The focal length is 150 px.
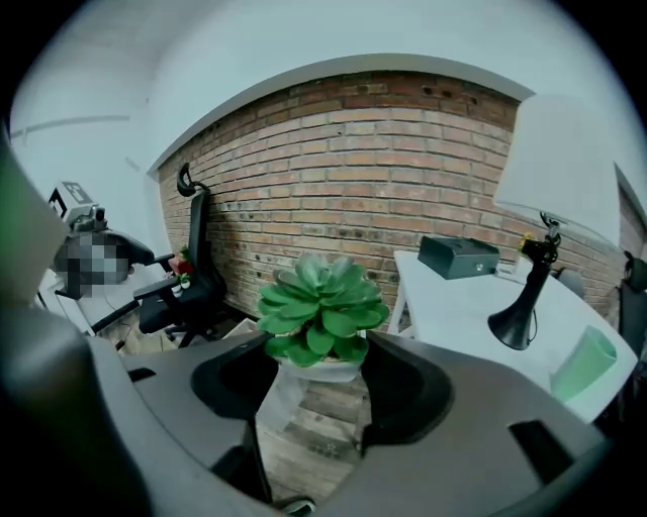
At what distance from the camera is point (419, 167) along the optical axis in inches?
17.78

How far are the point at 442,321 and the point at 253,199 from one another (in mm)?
881

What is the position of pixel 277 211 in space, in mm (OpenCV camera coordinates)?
(-214, -223, 716)

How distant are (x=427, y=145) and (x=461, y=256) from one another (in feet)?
1.351

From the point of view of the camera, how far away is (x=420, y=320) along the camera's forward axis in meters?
0.226

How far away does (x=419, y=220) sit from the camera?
20.33 inches

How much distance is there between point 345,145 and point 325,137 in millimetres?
93

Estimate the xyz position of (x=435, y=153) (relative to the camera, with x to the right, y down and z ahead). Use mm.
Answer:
(406, -370, 412)

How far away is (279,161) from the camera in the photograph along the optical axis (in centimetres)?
62.3

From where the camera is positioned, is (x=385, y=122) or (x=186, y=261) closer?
(x=385, y=122)

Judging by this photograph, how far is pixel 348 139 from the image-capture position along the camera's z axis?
0.502 metres

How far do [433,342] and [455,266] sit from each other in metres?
0.247

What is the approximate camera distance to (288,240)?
0.750 metres

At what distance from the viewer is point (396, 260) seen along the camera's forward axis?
0.481 metres

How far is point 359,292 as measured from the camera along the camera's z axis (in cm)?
7.7

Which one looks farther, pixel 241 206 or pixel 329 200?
pixel 241 206

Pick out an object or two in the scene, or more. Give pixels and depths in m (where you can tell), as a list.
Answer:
- dark box (460,255): 0.309 m
- pale green cup (582,367)
- green succulent (320,307): 0.075 m
- white shade (559,167)
- white table (460,313): 0.223 m

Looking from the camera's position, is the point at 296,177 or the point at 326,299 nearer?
the point at 326,299
